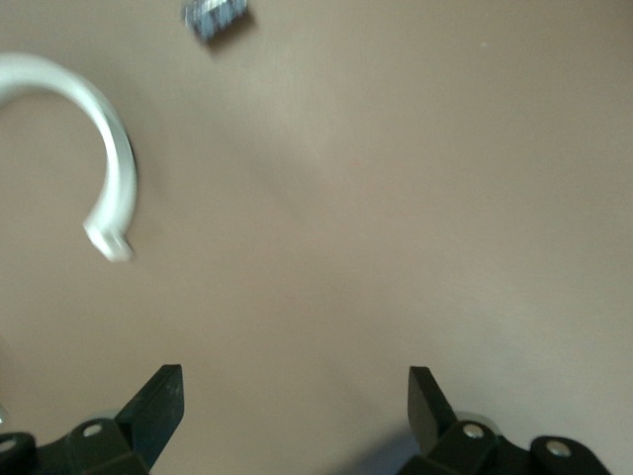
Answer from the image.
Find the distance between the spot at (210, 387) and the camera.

Roughly 13.7 inches.

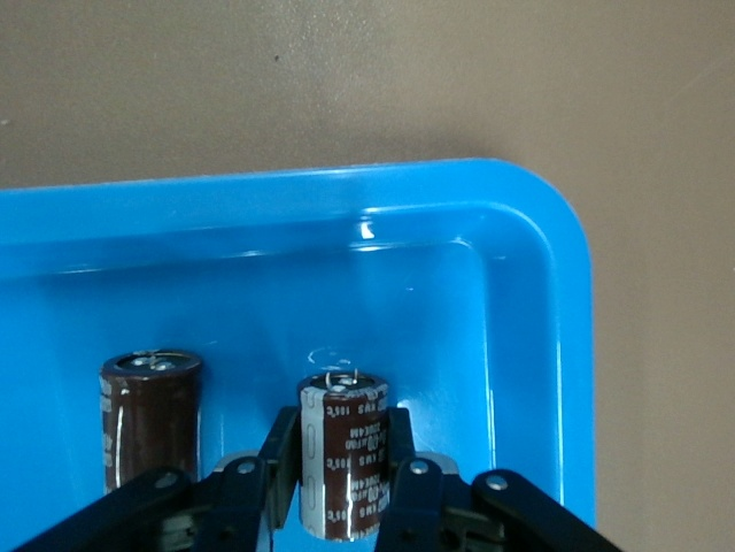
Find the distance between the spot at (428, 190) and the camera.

Roughly 5.0 inches.

